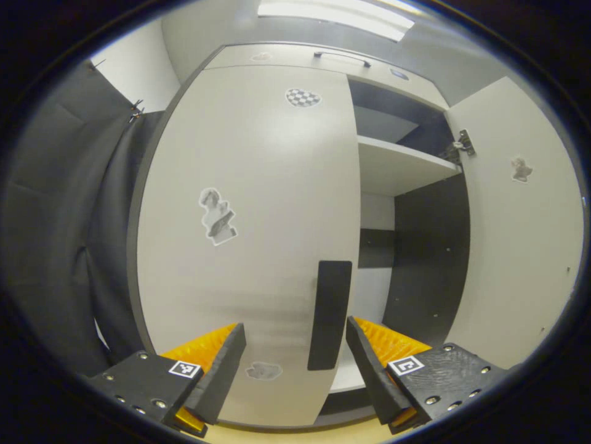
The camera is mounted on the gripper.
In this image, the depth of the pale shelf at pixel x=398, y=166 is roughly 320 millimetres.
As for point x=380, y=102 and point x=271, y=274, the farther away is point x=380, y=102.
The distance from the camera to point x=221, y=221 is 189 millimetres.
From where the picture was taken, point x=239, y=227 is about 191 millimetres away.
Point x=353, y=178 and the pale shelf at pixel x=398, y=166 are 180 millimetres apart.
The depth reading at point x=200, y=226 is 186 millimetres.
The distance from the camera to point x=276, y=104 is 215 millimetres.
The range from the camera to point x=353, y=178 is 210 millimetres.
